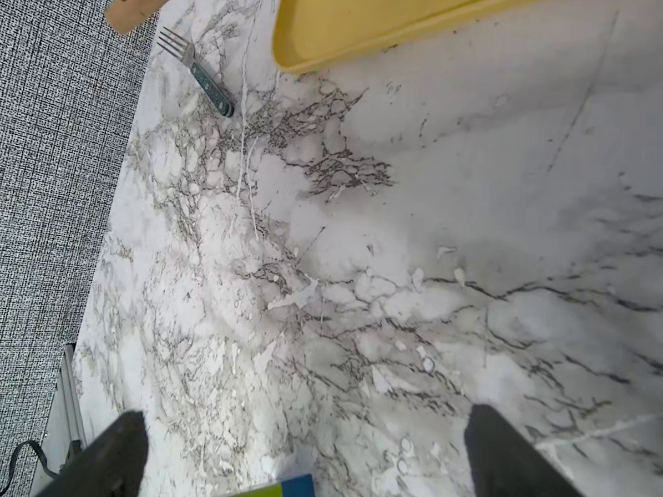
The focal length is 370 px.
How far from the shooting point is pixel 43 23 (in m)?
0.526

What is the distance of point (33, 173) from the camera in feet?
1.858

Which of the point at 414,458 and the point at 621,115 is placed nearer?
the point at 621,115

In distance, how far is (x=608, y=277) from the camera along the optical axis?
0.123 m

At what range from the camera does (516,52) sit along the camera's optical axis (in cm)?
15.1

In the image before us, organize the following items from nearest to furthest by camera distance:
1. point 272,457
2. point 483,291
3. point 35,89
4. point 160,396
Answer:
point 483,291, point 272,457, point 160,396, point 35,89

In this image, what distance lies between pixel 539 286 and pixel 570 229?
2.0 cm

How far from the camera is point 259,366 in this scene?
0.806 ft

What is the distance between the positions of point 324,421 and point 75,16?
2.260 feet

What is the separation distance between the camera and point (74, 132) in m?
0.586

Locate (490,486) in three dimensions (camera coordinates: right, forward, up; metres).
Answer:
(0.037, 0.094, -0.051)

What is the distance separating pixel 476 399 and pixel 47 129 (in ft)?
2.314

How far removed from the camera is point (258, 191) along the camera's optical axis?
0.278 m

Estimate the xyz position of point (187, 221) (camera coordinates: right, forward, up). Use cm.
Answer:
(-14.8, 36.7, 2.7)

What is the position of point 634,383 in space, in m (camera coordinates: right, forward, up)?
(0.086, 0.116, -0.035)

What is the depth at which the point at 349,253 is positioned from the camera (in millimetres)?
203

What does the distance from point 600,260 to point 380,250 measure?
87mm

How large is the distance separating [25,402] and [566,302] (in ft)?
2.788

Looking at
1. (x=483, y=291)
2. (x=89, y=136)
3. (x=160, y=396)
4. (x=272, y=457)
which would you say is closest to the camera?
(x=483, y=291)

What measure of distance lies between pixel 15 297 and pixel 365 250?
2.260ft

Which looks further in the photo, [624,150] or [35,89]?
[35,89]

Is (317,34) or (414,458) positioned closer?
(414,458)

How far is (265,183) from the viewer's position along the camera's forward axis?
271 mm
